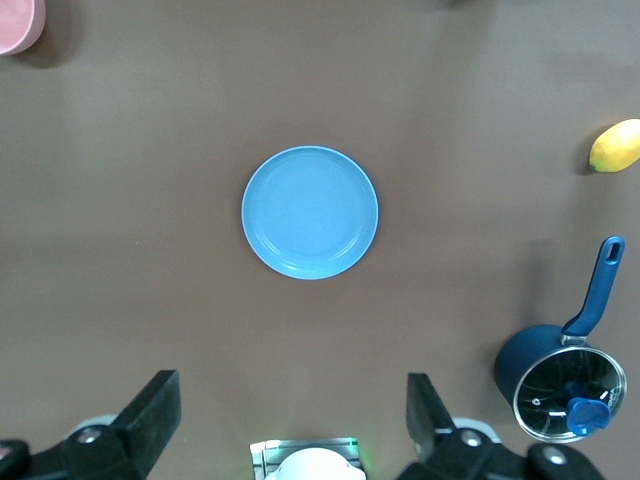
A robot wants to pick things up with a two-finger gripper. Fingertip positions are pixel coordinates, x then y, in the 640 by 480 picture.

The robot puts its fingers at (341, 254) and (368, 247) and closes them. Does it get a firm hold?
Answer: No

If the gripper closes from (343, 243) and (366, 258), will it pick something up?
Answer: Yes

